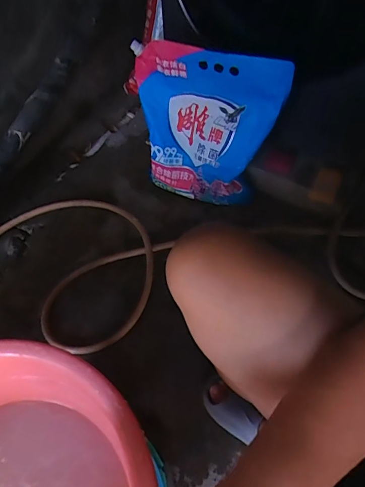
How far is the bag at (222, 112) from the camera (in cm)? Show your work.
Endpoints: (212, 51), (212, 203)
Actual size ≈ 37.7 cm
Size in pixels = 203 - 51 = 152 px
Focal length ≈ 380 px
Depth = focal length * actual size / size in pixels = 380 * 37.7 / 152 = 94.3 cm
